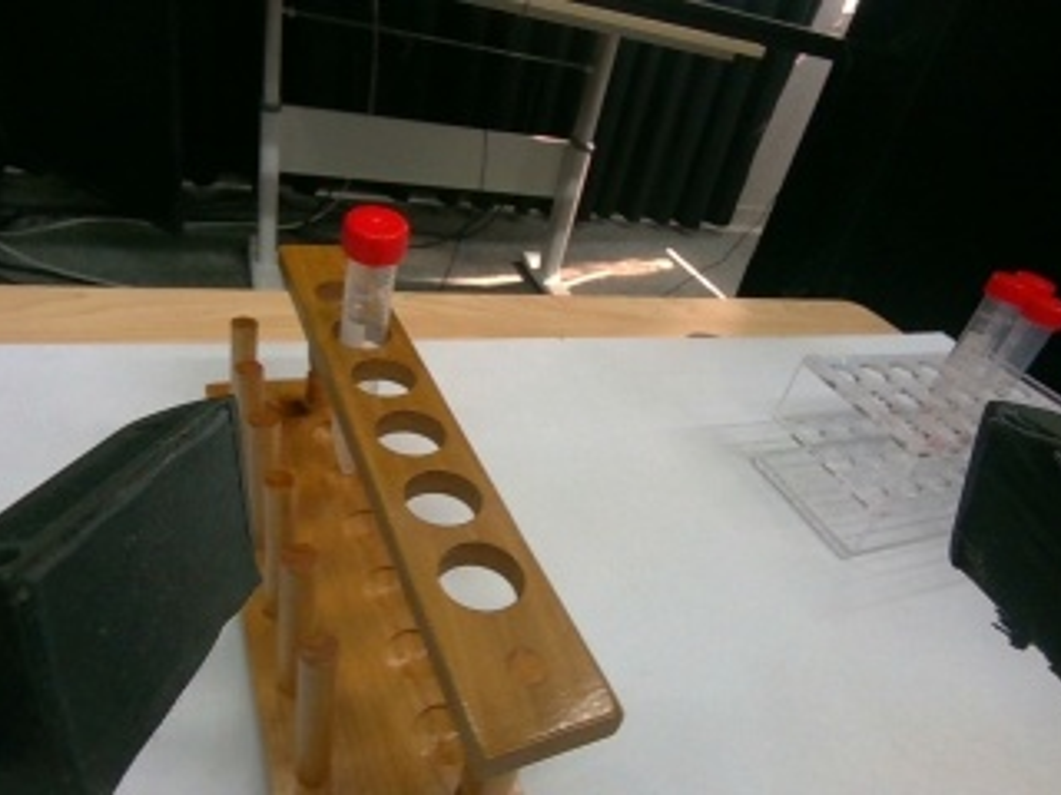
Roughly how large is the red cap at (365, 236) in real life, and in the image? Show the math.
Real span ≈ 2.0 cm
Edge pixels: (343, 236), (406, 236)
Span in the image = 406 - 343 = 63 px
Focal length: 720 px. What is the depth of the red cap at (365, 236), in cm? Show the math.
Distance = focal length × real span / span in the image = 720 × 2.0 / 63 = 22.9 cm
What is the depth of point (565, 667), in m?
0.168
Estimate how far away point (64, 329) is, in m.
0.399
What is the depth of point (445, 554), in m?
0.190
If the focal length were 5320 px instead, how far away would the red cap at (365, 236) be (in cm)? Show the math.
Distance = focal length × real span / span in the image = 5320 × 2.0 / 63 = 168.9 cm
